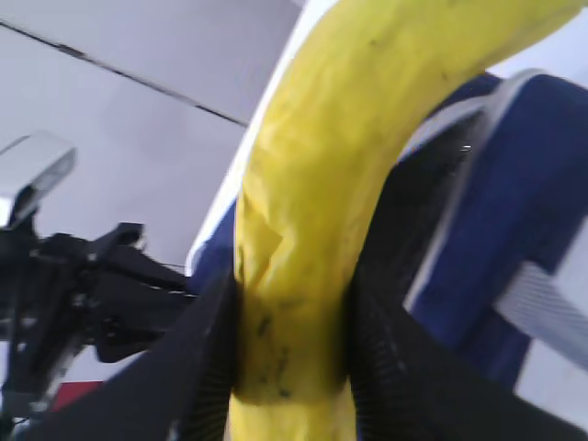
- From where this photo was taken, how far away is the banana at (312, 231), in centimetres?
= 9.4
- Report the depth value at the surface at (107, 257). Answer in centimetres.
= 25.4
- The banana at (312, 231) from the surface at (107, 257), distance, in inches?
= 7.7
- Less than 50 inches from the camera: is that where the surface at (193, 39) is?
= yes
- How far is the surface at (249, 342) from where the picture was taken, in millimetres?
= 102
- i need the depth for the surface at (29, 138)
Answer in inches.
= 9.5
